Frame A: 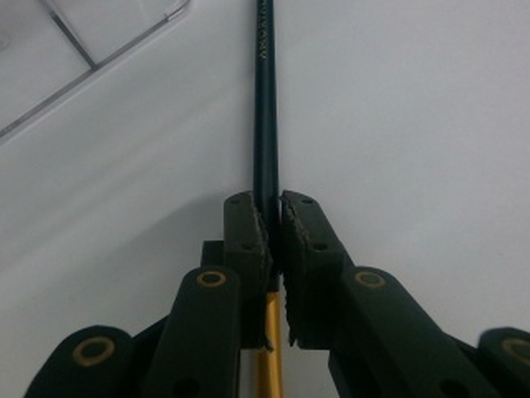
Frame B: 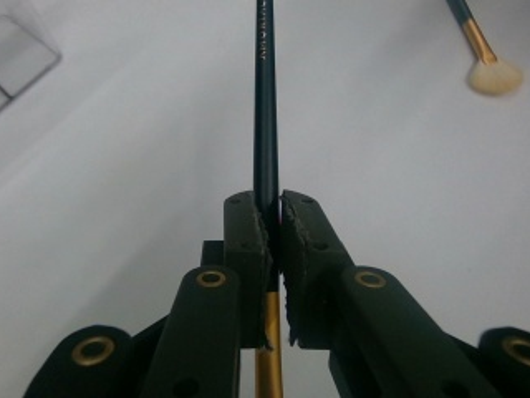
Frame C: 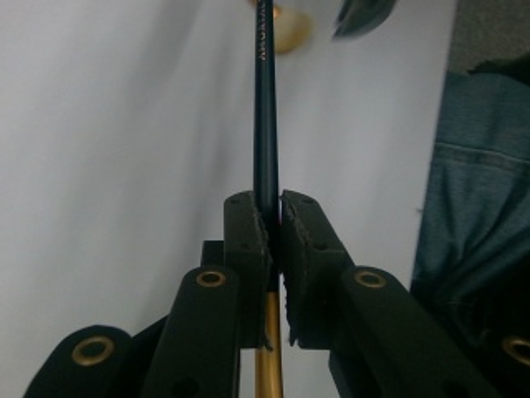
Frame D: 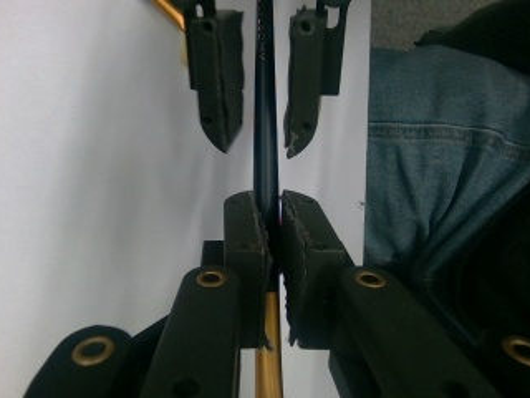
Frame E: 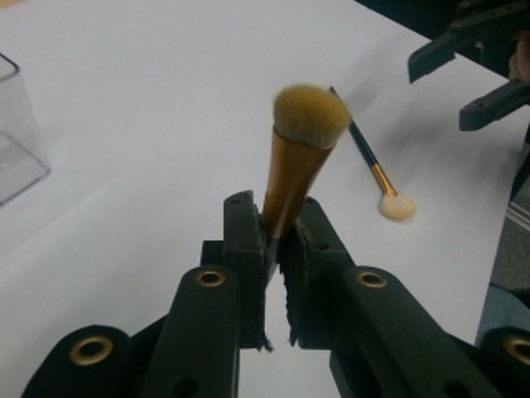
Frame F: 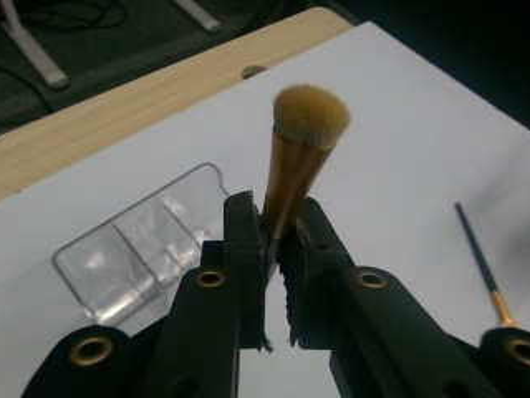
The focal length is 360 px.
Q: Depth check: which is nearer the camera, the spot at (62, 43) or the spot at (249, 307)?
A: the spot at (249, 307)
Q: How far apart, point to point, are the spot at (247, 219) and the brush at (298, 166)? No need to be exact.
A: 3 centimeters
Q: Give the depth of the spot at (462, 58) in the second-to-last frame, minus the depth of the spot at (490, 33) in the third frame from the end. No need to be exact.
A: 26 centimeters
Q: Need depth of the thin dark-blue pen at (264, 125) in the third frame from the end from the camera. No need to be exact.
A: 10 centimeters
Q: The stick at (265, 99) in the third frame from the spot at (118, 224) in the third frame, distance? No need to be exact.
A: 11 centimeters
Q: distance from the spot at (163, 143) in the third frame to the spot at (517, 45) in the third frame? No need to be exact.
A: 111 centimeters
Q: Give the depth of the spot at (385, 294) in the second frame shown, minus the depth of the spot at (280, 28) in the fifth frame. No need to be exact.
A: -37 centimeters
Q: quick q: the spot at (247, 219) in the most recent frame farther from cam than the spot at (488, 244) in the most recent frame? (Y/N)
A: N
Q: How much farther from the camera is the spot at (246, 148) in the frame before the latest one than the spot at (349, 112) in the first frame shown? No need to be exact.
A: 18 centimeters
